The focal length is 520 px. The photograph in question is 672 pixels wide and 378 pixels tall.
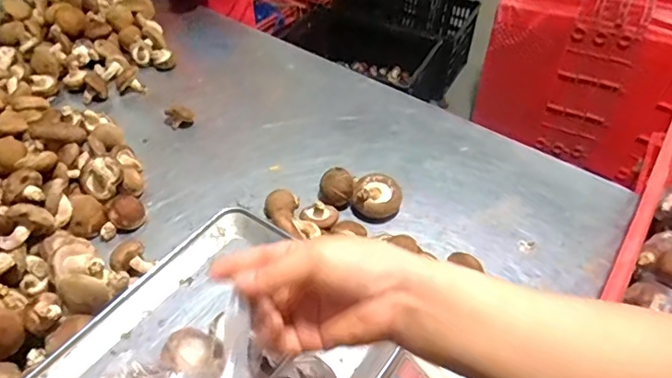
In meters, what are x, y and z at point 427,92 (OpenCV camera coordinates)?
(0.389, -0.409, 2.198)

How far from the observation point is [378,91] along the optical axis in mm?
918

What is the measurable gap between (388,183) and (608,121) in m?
1.392

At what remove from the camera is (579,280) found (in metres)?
0.660

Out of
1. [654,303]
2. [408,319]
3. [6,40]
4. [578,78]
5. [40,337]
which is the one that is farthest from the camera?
[578,78]

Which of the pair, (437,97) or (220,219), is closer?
(220,219)

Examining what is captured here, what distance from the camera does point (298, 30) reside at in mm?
2216

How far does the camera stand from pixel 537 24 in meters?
1.714

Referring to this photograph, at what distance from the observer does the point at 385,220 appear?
709mm

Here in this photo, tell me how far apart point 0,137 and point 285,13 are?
1.630 m

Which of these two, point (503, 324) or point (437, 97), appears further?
point (437, 97)

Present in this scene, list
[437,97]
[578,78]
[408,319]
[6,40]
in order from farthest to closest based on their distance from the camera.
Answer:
[437,97]
[578,78]
[6,40]
[408,319]

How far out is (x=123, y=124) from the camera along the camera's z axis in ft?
2.815

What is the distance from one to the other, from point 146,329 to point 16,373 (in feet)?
0.521

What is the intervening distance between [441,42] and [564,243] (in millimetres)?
1654

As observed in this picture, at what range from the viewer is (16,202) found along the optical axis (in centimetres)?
61.1

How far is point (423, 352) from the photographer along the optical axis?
1.026 feet

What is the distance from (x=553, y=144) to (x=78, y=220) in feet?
5.812

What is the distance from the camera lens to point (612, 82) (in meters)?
1.700

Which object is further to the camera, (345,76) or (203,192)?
(345,76)

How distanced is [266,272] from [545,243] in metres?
0.511

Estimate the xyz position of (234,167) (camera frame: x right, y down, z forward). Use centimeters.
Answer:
(-15.0, -3.2, 77.2)

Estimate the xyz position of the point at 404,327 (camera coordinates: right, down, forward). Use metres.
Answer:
(0.041, 0.082, 0.307)
